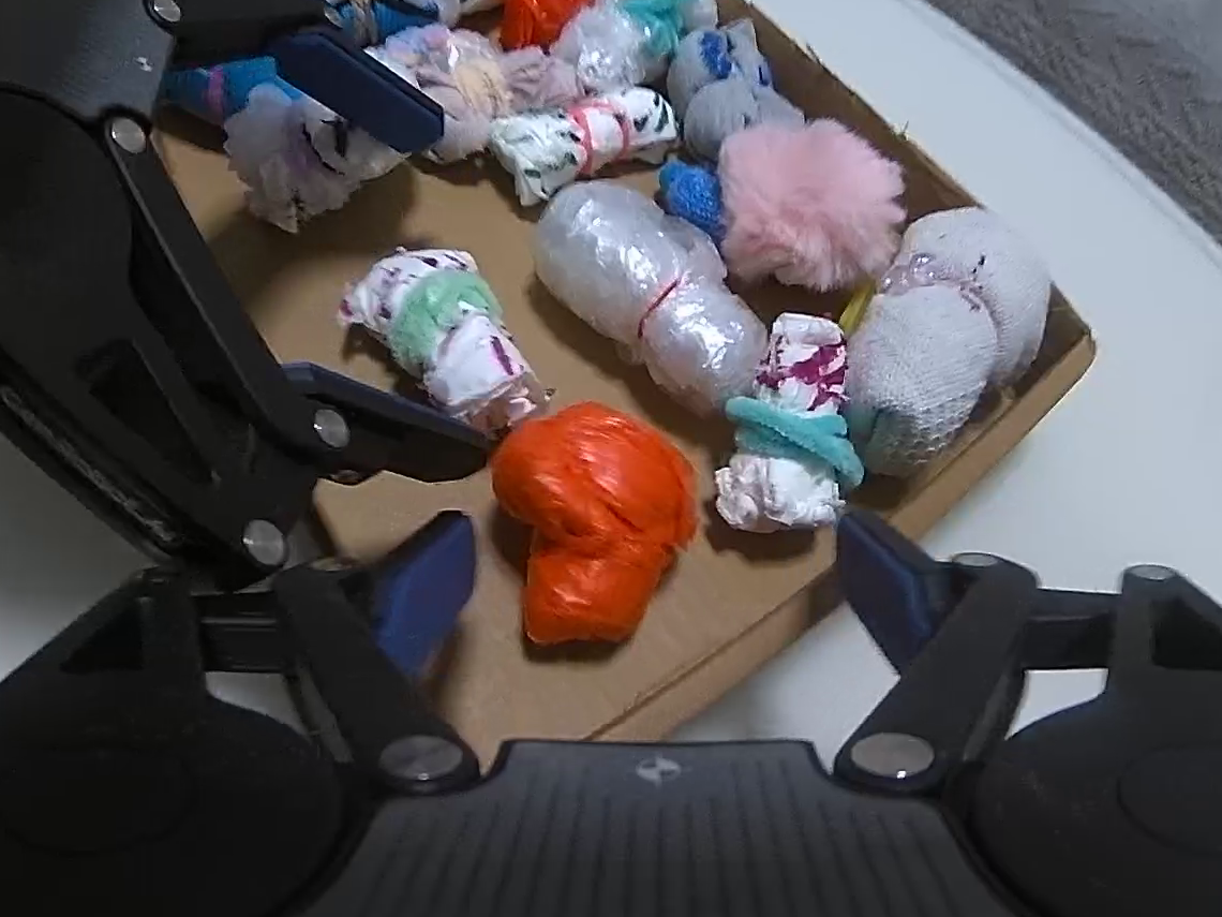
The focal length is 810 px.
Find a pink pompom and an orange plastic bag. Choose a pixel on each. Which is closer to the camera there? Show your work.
Pink pompom: at (811, 201), depth ≈ 22.0 cm
Orange plastic bag: at (604, 491), depth ≈ 16.5 cm
Depths: 16.5 < 22.0
Answer: orange plastic bag
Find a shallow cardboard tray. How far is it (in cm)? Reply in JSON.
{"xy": [741, 593], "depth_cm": 19.9}
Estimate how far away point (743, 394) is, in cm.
20.0
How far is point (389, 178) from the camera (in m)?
0.25
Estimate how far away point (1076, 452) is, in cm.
25.9
